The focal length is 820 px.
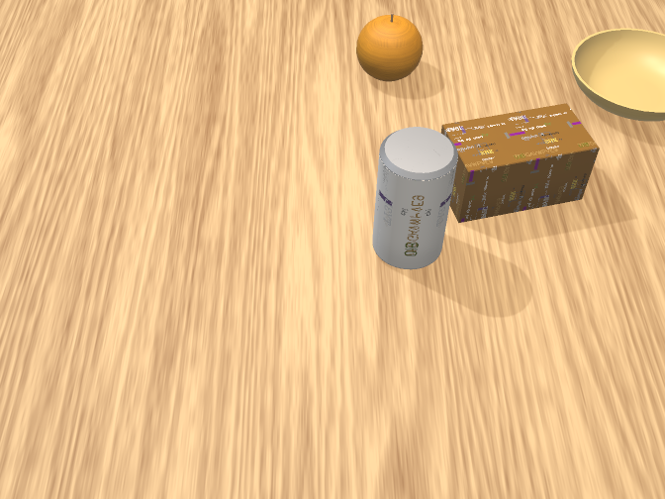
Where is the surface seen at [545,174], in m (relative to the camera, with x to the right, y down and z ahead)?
(0.202, -0.071, 0.782)

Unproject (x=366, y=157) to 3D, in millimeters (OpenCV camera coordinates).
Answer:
(36, -96, 863)

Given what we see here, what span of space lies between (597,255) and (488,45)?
13.49 inches

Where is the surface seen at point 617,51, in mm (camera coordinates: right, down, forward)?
(331, -230, 965)

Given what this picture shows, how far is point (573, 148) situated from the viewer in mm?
773

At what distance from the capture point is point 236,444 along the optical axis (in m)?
0.641

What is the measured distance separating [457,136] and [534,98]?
196mm

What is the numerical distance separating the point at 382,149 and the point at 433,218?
7.6 cm

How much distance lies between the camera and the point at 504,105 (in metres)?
0.924

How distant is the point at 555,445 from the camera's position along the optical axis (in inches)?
25.46

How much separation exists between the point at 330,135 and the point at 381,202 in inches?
7.65

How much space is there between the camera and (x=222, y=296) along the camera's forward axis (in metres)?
0.738

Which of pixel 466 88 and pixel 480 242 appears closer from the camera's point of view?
pixel 480 242

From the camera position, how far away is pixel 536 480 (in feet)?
2.056

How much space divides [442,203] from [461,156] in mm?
79

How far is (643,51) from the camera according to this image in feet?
3.158

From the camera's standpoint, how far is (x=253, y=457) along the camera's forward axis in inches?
24.95

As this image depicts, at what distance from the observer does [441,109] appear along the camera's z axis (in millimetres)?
918

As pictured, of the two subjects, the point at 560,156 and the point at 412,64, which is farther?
the point at 412,64

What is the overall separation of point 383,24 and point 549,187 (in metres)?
0.266
